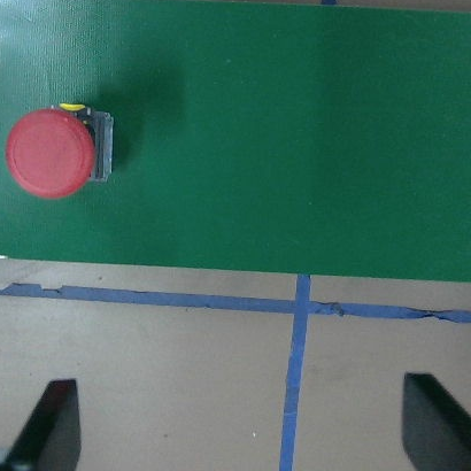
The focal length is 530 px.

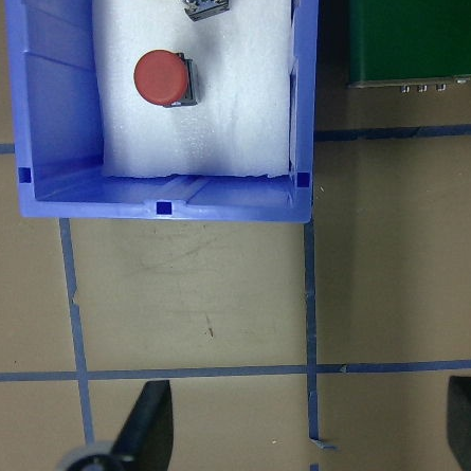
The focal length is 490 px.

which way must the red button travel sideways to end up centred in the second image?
Right.
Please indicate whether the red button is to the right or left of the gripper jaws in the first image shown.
Left.
